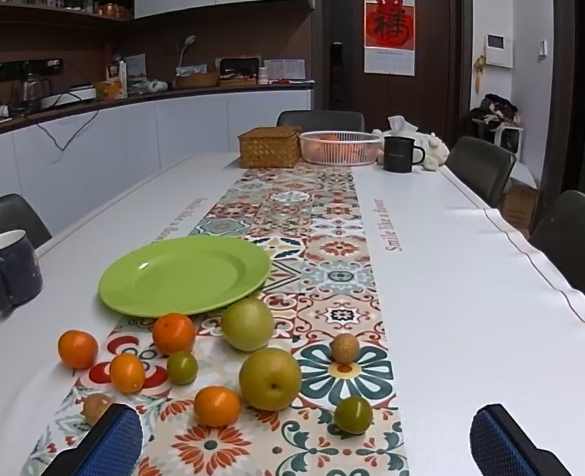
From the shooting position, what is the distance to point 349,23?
2.34 m

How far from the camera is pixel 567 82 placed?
1562 mm

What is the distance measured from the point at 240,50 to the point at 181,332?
7.586 feet

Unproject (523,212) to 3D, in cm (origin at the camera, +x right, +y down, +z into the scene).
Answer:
(128.6, -17.8, 197.6)

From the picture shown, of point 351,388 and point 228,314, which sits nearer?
point 351,388

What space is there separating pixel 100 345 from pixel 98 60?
241.6cm

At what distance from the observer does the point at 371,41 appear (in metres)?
2.37

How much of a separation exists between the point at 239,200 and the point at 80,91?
110.3 centimetres

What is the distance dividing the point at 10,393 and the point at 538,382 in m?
0.51

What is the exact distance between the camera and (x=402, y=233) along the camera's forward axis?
65.0cm

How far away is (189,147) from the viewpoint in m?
2.25

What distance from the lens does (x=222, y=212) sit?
0.77m

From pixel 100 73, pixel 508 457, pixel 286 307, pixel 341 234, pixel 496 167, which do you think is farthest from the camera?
pixel 100 73

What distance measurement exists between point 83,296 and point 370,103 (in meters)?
2.40

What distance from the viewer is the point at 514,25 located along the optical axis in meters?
2.00

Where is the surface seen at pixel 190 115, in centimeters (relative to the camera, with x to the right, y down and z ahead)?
(-58.5, -71.4, 218.4)

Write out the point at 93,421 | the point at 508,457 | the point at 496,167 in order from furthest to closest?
1. the point at 496,167
2. the point at 93,421
3. the point at 508,457

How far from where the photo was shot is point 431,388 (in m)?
0.31

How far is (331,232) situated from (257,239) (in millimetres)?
122

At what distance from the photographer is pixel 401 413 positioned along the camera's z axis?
286 mm

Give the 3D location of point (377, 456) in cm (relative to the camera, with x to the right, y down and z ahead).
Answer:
(6.0, 15.2, 24.7)

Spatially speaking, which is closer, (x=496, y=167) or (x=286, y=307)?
(x=286, y=307)

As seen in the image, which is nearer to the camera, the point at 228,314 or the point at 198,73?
the point at 228,314
